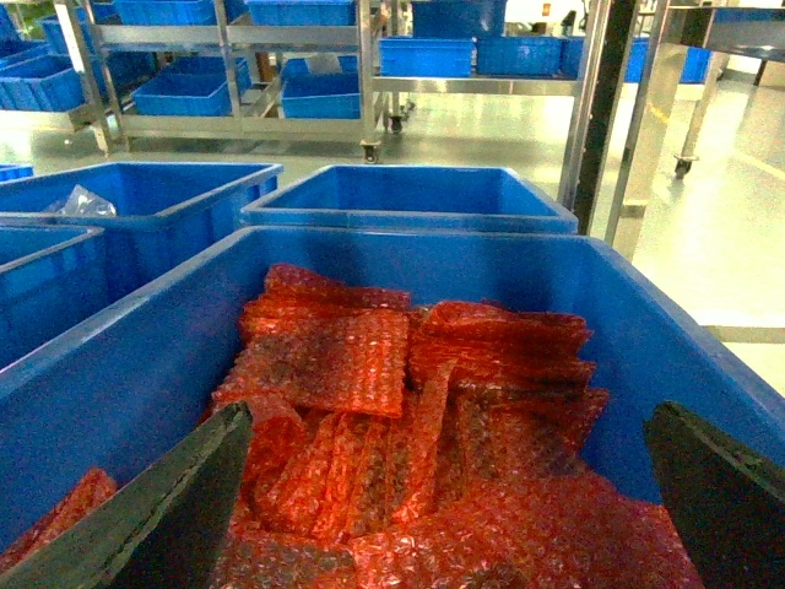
vertical offset, wrist-cam image, gripper line to the red bubble wrap at <96, 485>
Just 12.8 centimeters down.
I'm aiming for the red bubble wrap at <96, 485>: left or right from here?
From what I can see, left.
The large blue bin at <115, 389> — how far ahead of the fingertips along the approach axis?
13.6 centimeters in the pointing direction.
In the left-right direction, how far is the large blue bin at <115, 389> from the fingers?
About 17.1 centimeters to the left, I think.
Report the distance the red bubble wrap at <96, 485> lies ahead of the fingertips along the gripper's heading.
That'd be 8.6 centimeters.
